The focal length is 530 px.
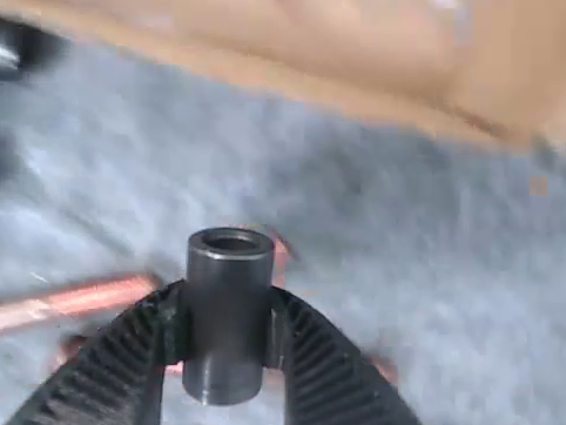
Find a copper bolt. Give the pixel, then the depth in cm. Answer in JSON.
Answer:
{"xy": [26, 311], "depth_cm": 14.6}

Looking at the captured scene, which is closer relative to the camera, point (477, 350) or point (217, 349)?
point (217, 349)

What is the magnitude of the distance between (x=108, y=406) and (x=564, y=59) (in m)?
0.104

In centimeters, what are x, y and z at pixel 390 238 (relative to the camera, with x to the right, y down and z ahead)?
(3.0, 0.7, 15.0)

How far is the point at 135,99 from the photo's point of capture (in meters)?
0.137

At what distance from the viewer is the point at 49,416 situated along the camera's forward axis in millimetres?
83

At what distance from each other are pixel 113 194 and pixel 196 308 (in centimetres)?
5.0

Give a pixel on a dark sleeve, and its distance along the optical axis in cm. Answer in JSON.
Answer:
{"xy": [227, 338], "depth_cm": 11.1}

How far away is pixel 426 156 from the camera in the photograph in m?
0.144

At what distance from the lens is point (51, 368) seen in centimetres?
15.7

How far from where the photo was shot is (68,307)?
145 millimetres

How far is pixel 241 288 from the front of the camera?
4.28 inches

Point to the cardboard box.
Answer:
(226, 45)

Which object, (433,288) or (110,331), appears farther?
(433,288)

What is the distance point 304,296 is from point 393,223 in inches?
1.30

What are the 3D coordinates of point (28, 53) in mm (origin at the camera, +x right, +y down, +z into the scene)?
(-63, -39, 129)

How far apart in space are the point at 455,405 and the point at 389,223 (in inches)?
2.51

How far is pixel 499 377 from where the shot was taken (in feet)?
0.539

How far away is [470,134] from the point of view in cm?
10.8

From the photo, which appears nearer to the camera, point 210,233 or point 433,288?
point 210,233

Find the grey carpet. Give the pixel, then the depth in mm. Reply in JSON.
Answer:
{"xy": [483, 287], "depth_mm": 155}
